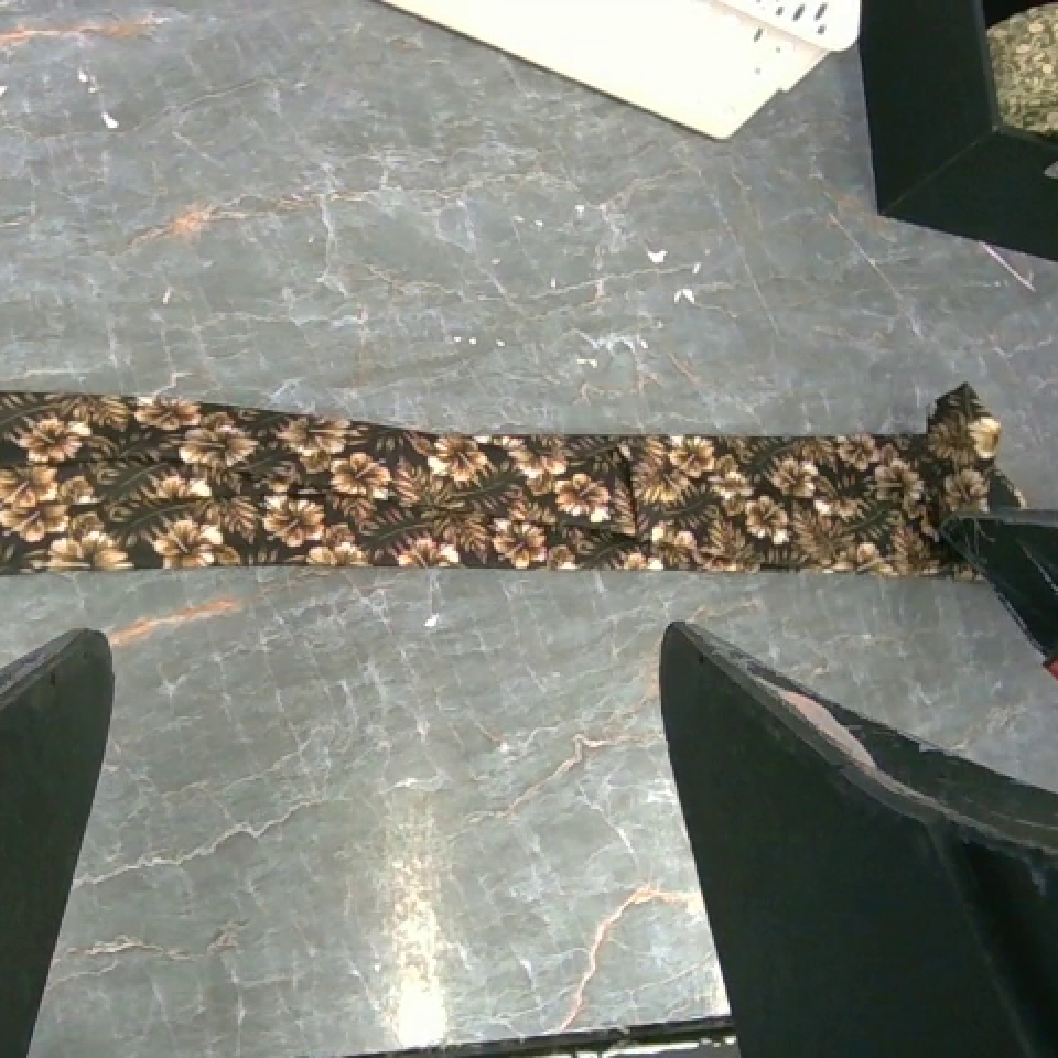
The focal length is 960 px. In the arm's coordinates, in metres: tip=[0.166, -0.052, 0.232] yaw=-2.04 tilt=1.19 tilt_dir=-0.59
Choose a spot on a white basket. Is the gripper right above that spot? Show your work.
White basket: at (686, 56)
Going straight down, the gripper lands at: (220, 750)
Error right in the image ≈ 0.204 m
Error up in the image ≈ 0.325 m
Image right, in the arm's axes = (cos(yaw), sin(yaw)) = (cos(-2.04), sin(-2.04)) = (-0.452, -0.892)
Image up, in the arm's axes = (-sin(yaw), cos(yaw)) = (0.892, -0.452)
Move = error right · image right + error up · image up = 0.204 · (-0.452, -0.892) + 0.325 · (0.892, -0.452) = (0.198, -0.329) m
New position = tip + move = (0.166, -0.052) + (0.198, -0.329) = (0.364, -0.381) m
Distance to move = √(0.198² + (-0.329)²) = 0.384 m
Lined up (within 0.02 m)? 0.384 ≥ 0.02, so no
